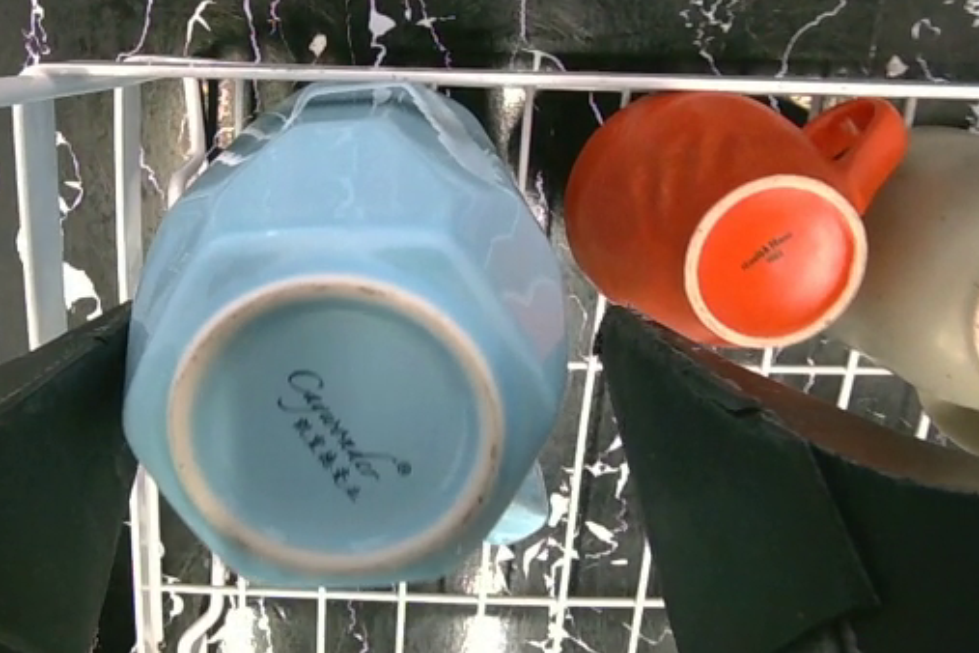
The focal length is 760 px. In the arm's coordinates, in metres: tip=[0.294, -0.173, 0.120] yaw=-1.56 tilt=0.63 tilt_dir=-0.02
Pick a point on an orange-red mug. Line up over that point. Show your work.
Orange-red mug: at (723, 230)
Going straight down, the gripper lands at: (387, 325)
Gap right in the image ≈ 0.069 m
Gap up in the image ≈ 0.017 m
Image right, in the arm's axes = (cos(yaw), sin(yaw)) = (cos(-1.56), sin(-1.56)) = (0.011, -1.000)
Image up, in the arm's axes = (-sin(yaw), cos(yaw)) = (1.000, 0.011)
Move = gap right × image right + gap up × image up = 0.069 × (0.011, -1.000) + 0.017 × (1.000, 0.011) = (0.018, -0.069) m
Goal = tip + move = (0.294, -0.173) + (0.018, -0.069) = (0.312, -0.242) m
Length of the move = √(0.018² + (-0.069)²) = 0.071 m
Lined up already (within 0.02 m)? 0.071 ≥ 0.02, so no
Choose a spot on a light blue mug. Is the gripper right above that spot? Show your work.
Light blue mug: at (356, 240)
Going straight down, the gripper lands at: (387, 325)
Gap right in the image ≈ -0.005 m
Gap up in the image ≈ 0.028 m
Image right, in the arm's axes = (cos(yaw), sin(yaw)) = (cos(-1.56), sin(-1.56)) = (0.011, -1.000)
Image up, in the arm's axes = (-sin(yaw), cos(yaw)) = (1.000, 0.011)
Move = gap right × image right + gap up × image up = -0.005 × (0.011, -1.000) + 0.028 × (1.000, 0.011) = (0.028, 0.005) m
Goal = tip + move = (0.294, -0.173) + (0.028, 0.005) = (0.322, -0.168) m
Length of the move = √(0.028² + 0.005²) = 0.028 m
Lined up (within 0.02 m)? 0.028 ≥ 0.02, so no
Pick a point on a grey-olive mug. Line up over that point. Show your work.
Grey-olive mug: at (954, 298)
Going straight down, the gripper lands at: (387, 325)
Gap right in the image ≈ 0.124 m
Gap up in the image ≈ 0.002 m
Image right, in the arm's axes = (cos(yaw), sin(yaw)) = (cos(-1.56), sin(-1.56)) = (0.011, -1.000)
Image up, in the arm's axes = (-sin(yaw), cos(yaw)) = (1.000, 0.011)
Move = gap right × image right + gap up × image up = 0.124 × (0.011, -1.000) + 0.002 × (1.000, 0.011) = (0.003, -0.124) m
Goal = tip + move = (0.294, -0.173) + (0.003, -0.124) = (0.297, -0.297) m
Length of the move = √(0.003² + (-0.124)²) = 0.124 m
Lined up already (within 0.02 m)? 0.124 ≥ 0.02, so no
